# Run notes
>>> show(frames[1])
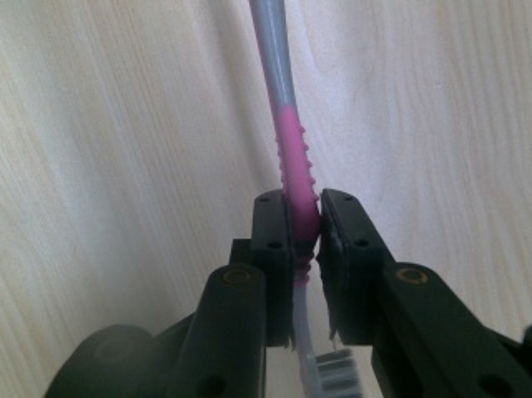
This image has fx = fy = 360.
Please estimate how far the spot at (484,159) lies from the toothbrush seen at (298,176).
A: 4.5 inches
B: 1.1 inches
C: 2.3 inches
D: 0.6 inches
A: 4.5 inches
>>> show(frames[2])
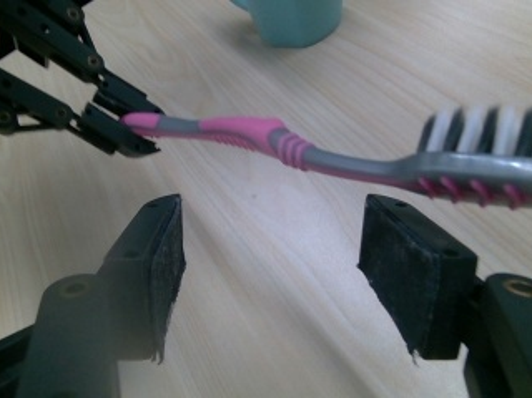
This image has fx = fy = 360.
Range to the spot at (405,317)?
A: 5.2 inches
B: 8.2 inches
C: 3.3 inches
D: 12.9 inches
C: 3.3 inches
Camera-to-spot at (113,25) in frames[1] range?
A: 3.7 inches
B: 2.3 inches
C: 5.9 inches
C: 5.9 inches
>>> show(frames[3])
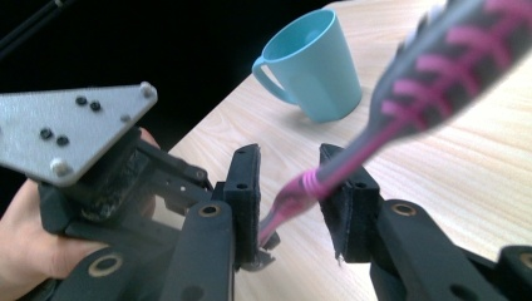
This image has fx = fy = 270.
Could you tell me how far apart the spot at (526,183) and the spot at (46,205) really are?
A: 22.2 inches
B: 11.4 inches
B: 11.4 inches
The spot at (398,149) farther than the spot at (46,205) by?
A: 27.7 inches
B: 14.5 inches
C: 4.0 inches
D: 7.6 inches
C: 4.0 inches
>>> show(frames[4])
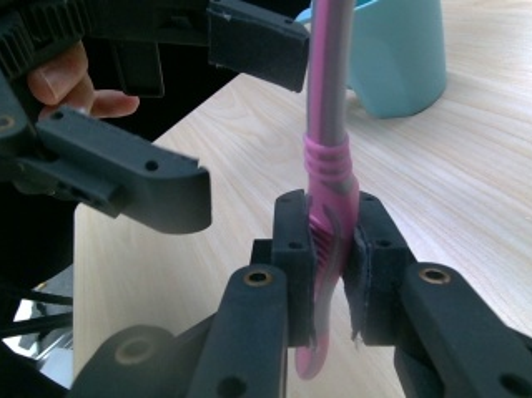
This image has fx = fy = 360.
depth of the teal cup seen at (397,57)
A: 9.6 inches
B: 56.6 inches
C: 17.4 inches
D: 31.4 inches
A: 9.6 inches
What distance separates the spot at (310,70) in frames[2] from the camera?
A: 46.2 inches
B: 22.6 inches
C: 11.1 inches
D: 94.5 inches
C: 11.1 inches
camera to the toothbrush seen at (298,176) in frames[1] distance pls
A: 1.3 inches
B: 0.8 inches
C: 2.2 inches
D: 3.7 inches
D: 3.7 inches
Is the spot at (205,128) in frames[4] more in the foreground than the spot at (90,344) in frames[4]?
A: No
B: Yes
A: No
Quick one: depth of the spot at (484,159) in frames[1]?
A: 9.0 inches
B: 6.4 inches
B: 6.4 inches
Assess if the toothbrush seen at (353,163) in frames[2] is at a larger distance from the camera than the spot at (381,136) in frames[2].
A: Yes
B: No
B: No
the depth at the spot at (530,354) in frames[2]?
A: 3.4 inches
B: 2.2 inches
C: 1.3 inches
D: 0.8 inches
B: 2.2 inches
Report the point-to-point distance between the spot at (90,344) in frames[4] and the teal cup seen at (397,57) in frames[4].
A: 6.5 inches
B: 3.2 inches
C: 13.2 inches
C: 13.2 inches
